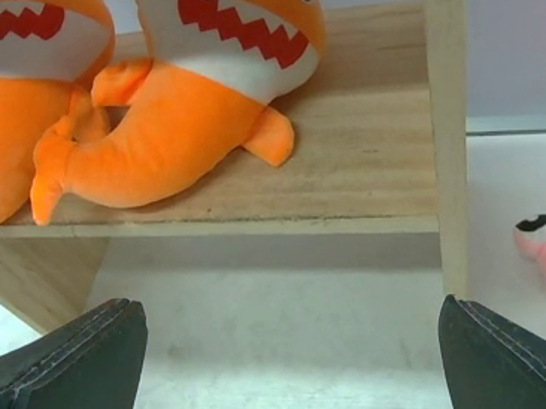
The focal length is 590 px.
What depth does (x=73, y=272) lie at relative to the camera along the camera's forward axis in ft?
1.971

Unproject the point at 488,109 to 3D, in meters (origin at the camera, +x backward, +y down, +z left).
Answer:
(-0.634, -0.103, -0.234)

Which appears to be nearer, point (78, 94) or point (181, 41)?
point (181, 41)

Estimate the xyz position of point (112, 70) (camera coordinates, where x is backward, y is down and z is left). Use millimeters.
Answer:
(-365, -81, 97)

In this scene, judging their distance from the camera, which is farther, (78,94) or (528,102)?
(528,102)

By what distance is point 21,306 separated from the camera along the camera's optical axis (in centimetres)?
53.2

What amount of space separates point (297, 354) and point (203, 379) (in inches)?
3.52

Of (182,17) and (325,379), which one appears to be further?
(325,379)

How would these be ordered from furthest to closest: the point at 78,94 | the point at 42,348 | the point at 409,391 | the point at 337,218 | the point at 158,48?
the point at 409,391
the point at 78,94
the point at 158,48
the point at 337,218
the point at 42,348

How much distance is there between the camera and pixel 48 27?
1.316 ft

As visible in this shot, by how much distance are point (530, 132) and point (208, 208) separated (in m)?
0.402

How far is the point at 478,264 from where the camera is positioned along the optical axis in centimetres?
52.5

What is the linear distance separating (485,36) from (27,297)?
494mm

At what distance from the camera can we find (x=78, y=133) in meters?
0.381

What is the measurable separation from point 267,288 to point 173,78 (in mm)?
276

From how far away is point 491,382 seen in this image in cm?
11.1

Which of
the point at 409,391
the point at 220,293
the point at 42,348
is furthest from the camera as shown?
the point at 220,293

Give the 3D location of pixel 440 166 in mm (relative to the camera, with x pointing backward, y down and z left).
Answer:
(-282, -18, -81)

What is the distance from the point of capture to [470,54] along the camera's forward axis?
57.9cm

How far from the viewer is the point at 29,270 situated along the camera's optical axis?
1.768ft

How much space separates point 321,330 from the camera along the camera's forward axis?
0.528 metres

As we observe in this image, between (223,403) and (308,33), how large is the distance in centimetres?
32.2

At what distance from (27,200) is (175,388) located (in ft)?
0.739
